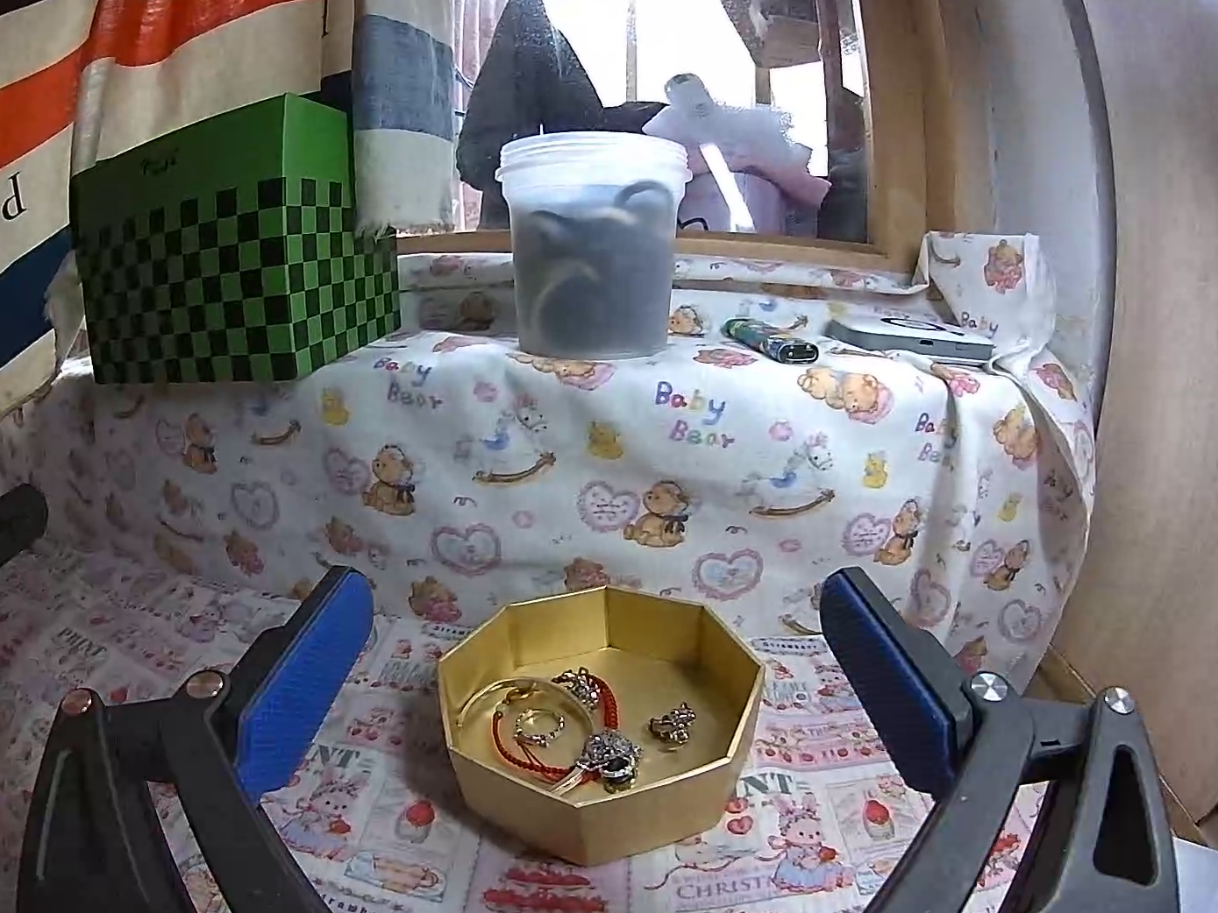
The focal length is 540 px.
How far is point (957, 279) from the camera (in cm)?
29.0
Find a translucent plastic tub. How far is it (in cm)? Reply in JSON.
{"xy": [595, 201], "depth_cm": 22.4}
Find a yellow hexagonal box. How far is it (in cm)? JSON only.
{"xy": [658, 652], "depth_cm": 24.2}
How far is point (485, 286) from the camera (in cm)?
33.2
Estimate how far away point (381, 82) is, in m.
0.219
